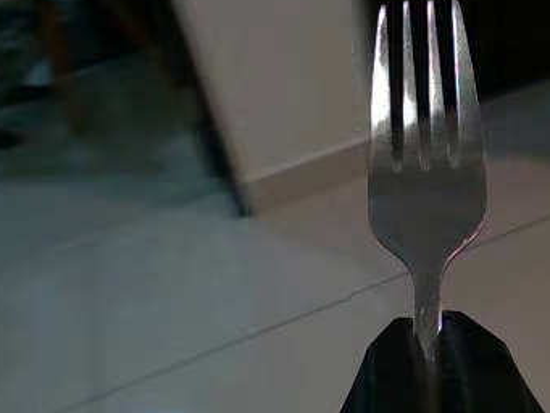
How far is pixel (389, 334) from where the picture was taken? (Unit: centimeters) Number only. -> 9.8
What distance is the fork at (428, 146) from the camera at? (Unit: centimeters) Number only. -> 12.2
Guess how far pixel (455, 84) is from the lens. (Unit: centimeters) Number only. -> 12.6
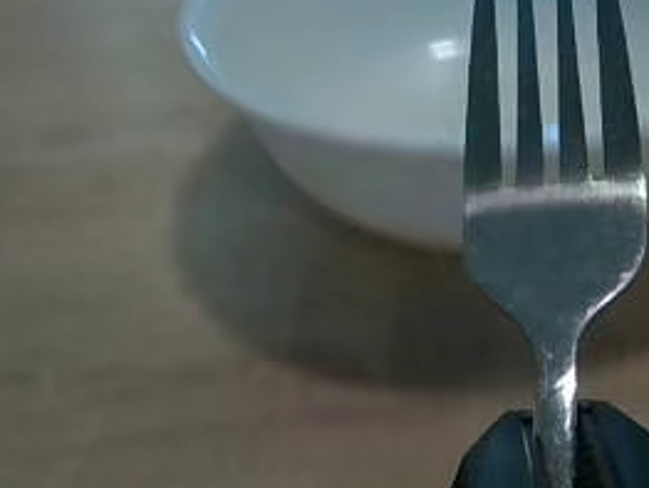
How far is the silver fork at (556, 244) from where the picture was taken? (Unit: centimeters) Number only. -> 11.8
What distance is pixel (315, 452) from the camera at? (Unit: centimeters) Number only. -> 18.8
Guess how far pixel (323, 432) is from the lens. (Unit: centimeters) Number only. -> 19.2
